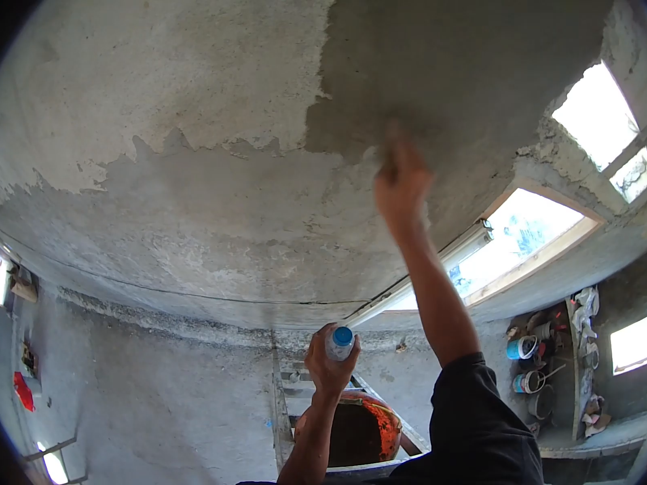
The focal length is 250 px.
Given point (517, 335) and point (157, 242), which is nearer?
point (157, 242)

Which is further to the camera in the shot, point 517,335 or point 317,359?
point 517,335

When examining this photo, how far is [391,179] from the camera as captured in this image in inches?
11.14

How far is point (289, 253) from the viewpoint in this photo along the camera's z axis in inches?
29.27

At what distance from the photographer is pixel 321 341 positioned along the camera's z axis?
39.8 centimetres

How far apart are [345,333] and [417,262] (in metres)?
0.16

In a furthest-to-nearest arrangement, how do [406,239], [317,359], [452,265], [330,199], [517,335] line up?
[517,335]
[452,265]
[330,199]
[317,359]
[406,239]

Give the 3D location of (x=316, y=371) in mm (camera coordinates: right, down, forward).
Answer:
(-14, 217, 382)

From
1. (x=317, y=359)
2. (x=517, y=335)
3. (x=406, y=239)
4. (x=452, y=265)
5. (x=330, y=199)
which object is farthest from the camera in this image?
(x=517, y=335)

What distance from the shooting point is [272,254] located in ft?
2.47

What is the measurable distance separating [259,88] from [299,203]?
0.28 m

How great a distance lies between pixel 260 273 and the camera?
2.908 ft

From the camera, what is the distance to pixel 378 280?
38.09 inches

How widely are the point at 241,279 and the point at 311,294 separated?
0.32 meters

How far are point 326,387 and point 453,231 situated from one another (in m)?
0.52

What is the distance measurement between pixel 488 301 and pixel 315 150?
5.088ft

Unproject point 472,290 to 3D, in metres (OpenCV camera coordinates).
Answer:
(1.117, 0.366, 1.607)

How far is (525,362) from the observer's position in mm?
2060

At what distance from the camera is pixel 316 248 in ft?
2.36

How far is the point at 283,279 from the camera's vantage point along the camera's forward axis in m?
0.93

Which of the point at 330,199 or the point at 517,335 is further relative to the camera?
the point at 517,335

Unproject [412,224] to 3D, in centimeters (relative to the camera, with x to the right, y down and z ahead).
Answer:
(11.3, -2.3, 30.2)

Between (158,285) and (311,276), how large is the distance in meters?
0.81
